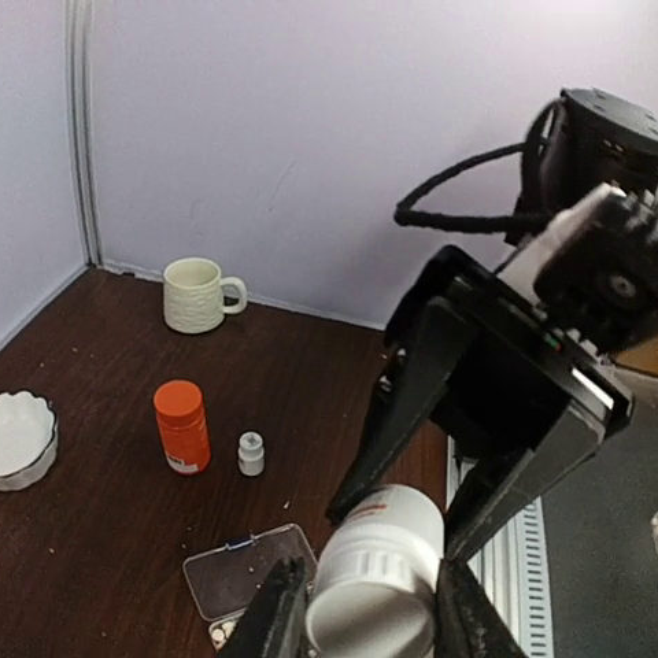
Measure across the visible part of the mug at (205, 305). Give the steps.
Real size ≈ 11.4 cm
Endpoints: (205, 259), (205, 331)
Size in pixels = 331 − 259 = 72 px
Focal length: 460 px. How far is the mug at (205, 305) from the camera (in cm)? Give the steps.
Distance from the camera = focal length × real size ÷ size in pixels = 460 × 11.4 ÷ 72 = 72.8 cm
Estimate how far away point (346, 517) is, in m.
0.12
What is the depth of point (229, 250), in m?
0.80
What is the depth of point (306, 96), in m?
0.63
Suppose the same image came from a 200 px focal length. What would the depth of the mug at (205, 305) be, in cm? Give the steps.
Distance from the camera = focal length × real size ÷ size in pixels = 200 × 11.4 ÷ 72 = 31.7 cm
